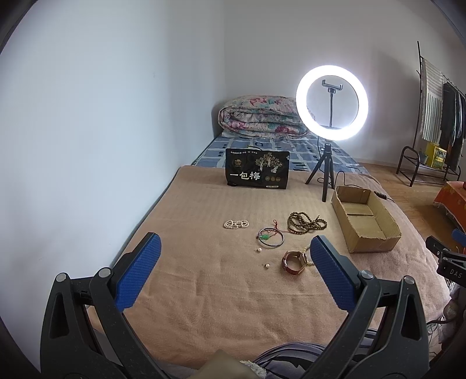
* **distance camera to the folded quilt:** 1281 millimetres
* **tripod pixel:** (331, 102)
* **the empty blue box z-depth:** Empty blue box not found
